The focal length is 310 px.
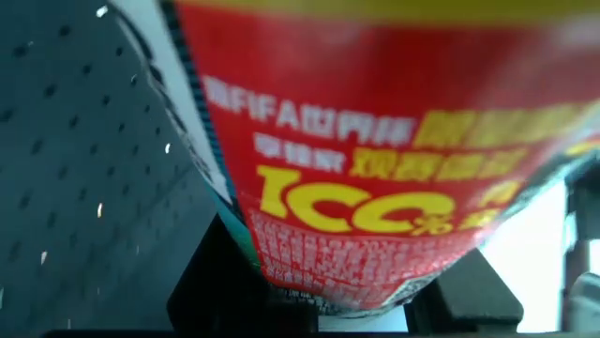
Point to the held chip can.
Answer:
(376, 161)

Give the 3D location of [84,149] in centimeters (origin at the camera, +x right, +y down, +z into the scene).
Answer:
(-14.2, -1.5, 20.4)

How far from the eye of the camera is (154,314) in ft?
0.905

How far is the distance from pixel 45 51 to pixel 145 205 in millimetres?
143

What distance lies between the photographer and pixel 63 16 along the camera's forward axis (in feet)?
0.549

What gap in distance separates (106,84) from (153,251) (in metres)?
0.171

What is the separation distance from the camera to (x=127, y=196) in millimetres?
252

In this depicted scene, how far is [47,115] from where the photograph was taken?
0.177 m

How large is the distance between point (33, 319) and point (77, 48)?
0.615 feet

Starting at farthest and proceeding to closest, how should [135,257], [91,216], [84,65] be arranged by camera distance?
[135,257] → [91,216] → [84,65]

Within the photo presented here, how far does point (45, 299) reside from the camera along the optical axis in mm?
218

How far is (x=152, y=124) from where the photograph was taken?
246 millimetres

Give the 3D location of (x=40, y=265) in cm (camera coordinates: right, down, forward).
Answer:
(-17.3, 6.3, 20.6)

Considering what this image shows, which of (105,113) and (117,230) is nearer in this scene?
(105,113)

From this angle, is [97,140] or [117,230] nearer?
[97,140]

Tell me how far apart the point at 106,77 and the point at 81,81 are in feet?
0.054

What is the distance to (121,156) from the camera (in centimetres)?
23.2

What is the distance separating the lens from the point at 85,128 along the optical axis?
0.200 m
